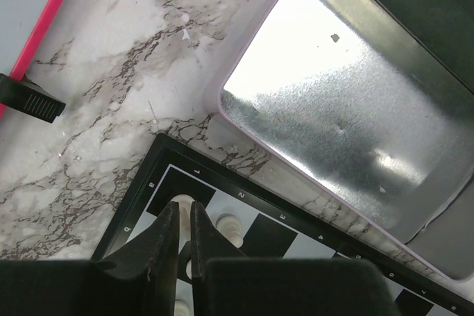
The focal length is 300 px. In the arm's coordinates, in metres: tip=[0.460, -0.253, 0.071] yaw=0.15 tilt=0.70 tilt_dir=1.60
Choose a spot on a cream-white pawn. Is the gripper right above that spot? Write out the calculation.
Cream-white pawn: pixel (228, 225)
Going straight down, the gripper lands at: (181, 191)
Offset right in the image ≈ 0.027 m
Offset up in the image ≈ -0.019 m
Image right, in the arm's axes = (cos(yaw), sin(yaw)) = (cos(0.15), sin(0.15)) = (0.989, 0.149)
Image up, in the arm's axes = (-sin(yaw), cos(yaw)) = (-0.149, 0.989)
Move = offset right × image right + offset up × image up = 0.027 × (0.989, 0.149) + (-0.019) × (-0.149, 0.989) = (0.030, -0.015) m
New position = tip + move = (0.460, -0.253) + (0.030, -0.015) = (0.490, -0.268) m
Distance to move = √(0.030² + (-0.015)²) = 0.034 m
Lined up (within 0.02 m)? 0.034 ≥ 0.02, so no
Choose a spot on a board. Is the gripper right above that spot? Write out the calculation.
Board: pixel (284, 232)
Going straight down, the gripper lands at: (181, 191)
Offset right in the image ≈ 0.066 m
Offset up in the image ≈ -0.029 m
Image right, in the arm's axes = (cos(yaw), sin(yaw)) = (cos(0.15), sin(0.15)) = (0.989, 0.149)
Image up, in the arm's axes = (-sin(yaw), cos(yaw)) = (-0.149, 0.989)
Move = offset right × image right + offset up × image up = 0.066 × (0.989, 0.149) + (-0.029) × (-0.149, 0.989) = (0.070, -0.019) m
New position = tip + move = (0.460, -0.253) + (0.070, -0.019) = (0.530, -0.272) m
Distance to move = √(0.070² + (-0.019)²) = 0.073 m
Lined up (within 0.02 m)? 0.073 ≥ 0.02, so no
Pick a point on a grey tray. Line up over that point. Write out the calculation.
Grey tray: pixel (336, 90)
Going straight down, the gripper lands at: (181, 191)
Offset right in the image ≈ 0.100 m
Offset up in the image ≈ 0.062 m
Image right, in the arm's axes = (cos(yaw), sin(yaw)) = (cos(0.15), sin(0.15)) = (0.989, 0.149)
Image up, in the arm's axes = (-sin(yaw), cos(yaw)) = (-0.149, 0.989)
Move = offset right × image right + offset up × image up = 0.100 × (0.989, 0.149) + 0.062 × (-0.149, 0.989) = (0.090, 0.076) m
New position = tip + move = (0.460, -0.253) + (0.090, 0.076) = (0.550, -0.177) m
Distance to move = √(0.090² + 0.076²) = 0.118 m
Lined up already (within 0.02 m)? 0.118 ≥ 0.02, so no
